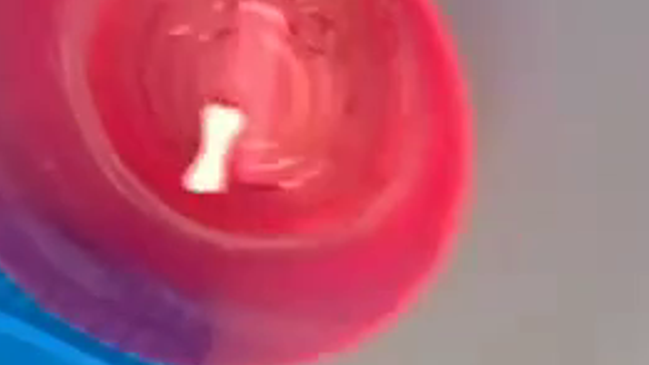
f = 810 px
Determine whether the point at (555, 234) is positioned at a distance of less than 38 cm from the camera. yep
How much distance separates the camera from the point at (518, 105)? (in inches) approximately 8.2 in
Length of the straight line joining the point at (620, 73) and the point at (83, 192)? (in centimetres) approximately 14.4 cm
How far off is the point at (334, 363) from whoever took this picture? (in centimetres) approximately 25.0 cm
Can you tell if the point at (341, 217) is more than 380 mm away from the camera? nope
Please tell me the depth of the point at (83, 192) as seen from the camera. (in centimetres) approximately 22.6 cm
